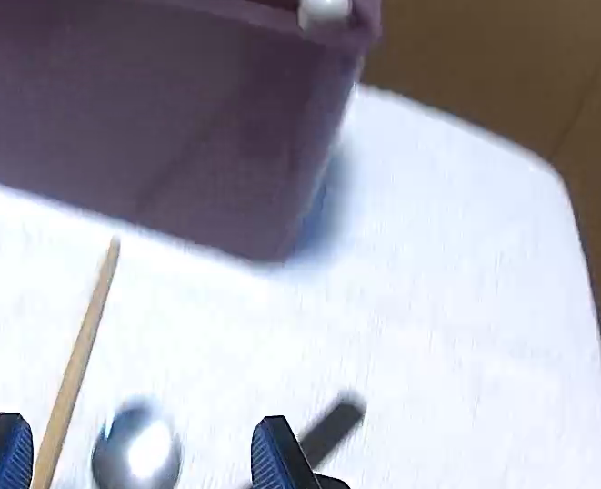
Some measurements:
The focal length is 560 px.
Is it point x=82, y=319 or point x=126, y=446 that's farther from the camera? Point x=82, y=319
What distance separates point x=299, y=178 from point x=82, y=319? Approx. 92 millimetres
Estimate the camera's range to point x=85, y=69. Approx. 170 millimetres
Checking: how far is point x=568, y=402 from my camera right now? Approx. 225 millimetres
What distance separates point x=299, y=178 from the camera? Approx. 195 millimetres
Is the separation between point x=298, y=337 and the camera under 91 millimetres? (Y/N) N
